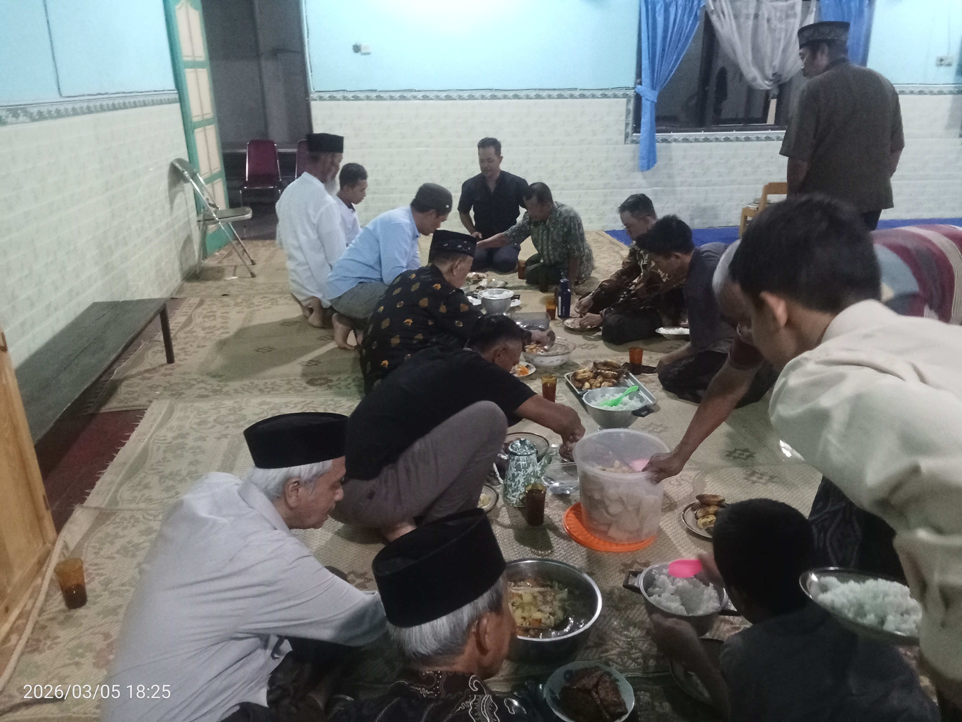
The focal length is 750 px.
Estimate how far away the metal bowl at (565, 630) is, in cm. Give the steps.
Endpoints: (547, 558), (547, 663)
Real size ≈ 27.2 cm
Size in the image = 663 − 558 = 105 px
Distance = focal length × real size / size in the image = 750 × 27.2 / 105 = 194.3 cm
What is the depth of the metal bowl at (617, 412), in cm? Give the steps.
Endpoints: (584, 402), (646, 399)
Real size ≈ 25.9 cm
Size in the image = √((646 − 584)² + (402 − 399)²) = 62 px
Distance = focal length × real size / size in the image = 750 × 25.9 / 62 = 313.3 cm
